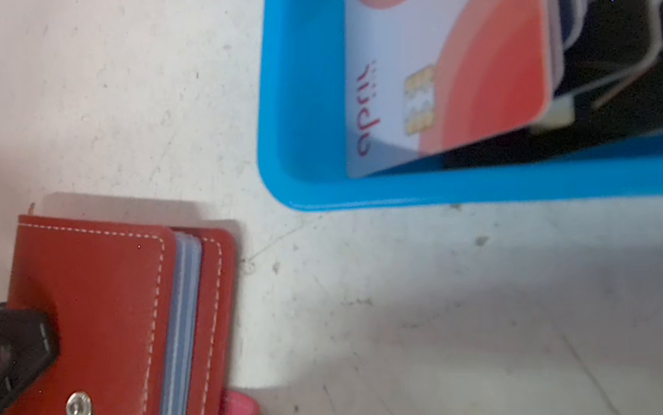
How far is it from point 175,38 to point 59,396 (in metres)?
0.113

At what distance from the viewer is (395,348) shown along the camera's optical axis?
0.427 ft

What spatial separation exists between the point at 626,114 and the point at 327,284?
0.226 ft

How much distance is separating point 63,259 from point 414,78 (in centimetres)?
11.1

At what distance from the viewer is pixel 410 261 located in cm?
13.2

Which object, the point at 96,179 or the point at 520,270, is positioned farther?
the point at 96,179

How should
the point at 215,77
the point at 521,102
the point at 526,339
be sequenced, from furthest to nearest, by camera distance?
the point at 215,77
the point at 526,339
the point at 521,102

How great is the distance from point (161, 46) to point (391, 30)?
0.085 meters

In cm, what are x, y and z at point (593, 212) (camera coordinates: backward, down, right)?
(-12.3, 0.1, 5.0)

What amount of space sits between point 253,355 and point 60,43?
0.135 metres

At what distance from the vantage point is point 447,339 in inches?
5.01

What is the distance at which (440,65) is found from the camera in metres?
0.103

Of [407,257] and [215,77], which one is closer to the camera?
[407,257]

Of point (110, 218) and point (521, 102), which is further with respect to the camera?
point (110, 218)

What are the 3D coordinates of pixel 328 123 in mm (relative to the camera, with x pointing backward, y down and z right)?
(-124, -18, -2)

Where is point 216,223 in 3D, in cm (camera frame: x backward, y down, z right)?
(-14.8, 0.4, -3.4)

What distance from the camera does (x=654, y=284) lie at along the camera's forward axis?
4.69 inches

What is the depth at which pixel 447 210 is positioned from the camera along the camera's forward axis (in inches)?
5.15

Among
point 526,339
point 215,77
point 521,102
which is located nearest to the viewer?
point 521,102

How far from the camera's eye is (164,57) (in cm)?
16.3

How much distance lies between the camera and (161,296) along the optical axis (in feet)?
0.432

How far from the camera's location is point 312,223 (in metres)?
0.140

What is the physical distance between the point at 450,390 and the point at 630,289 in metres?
0.039
